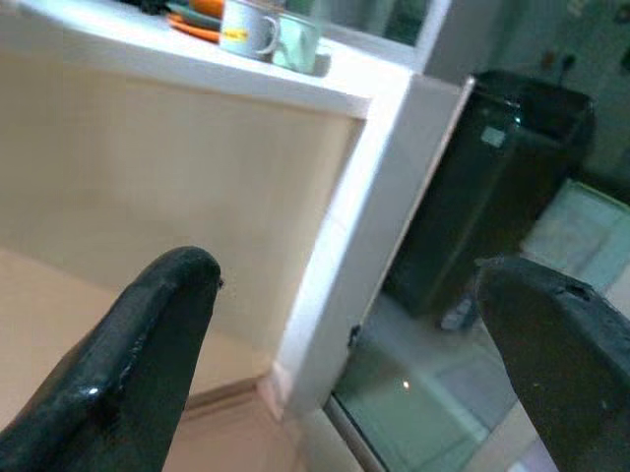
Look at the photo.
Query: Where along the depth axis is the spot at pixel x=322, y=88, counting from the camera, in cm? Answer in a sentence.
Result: The depth of the spot at pixel x=322, y=88 is 59 cm.
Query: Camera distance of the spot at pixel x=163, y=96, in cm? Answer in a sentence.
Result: The range from the camera to the spot at pixel x=163, y=96 is 48 cm.
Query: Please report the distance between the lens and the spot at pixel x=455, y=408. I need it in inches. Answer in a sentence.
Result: The distance between the lens and the spot at pixel x=455, y=408 is 43 in.
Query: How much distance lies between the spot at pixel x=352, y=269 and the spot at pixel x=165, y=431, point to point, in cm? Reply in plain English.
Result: Straight-line distance, the spot at pixel x=352, y=269 to the spot at pixel x=165, y=431: 73 cm.
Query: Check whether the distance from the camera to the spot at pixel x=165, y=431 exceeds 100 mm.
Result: No
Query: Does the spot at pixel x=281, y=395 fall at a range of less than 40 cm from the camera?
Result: No
